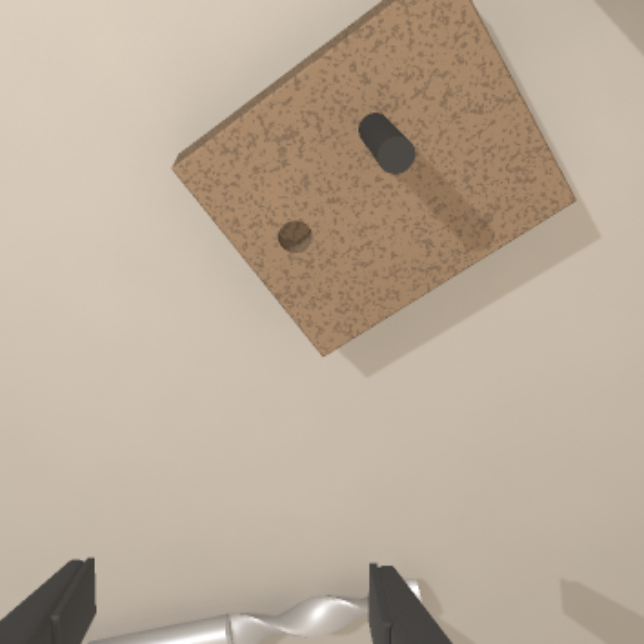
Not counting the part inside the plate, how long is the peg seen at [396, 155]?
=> 23mm
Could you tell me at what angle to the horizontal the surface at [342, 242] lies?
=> 0 deg
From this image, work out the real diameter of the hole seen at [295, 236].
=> 8mm
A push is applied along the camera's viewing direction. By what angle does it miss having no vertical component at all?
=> 62 deg
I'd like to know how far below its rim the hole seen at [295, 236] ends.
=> 7mm
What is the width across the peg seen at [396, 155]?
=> 7mm
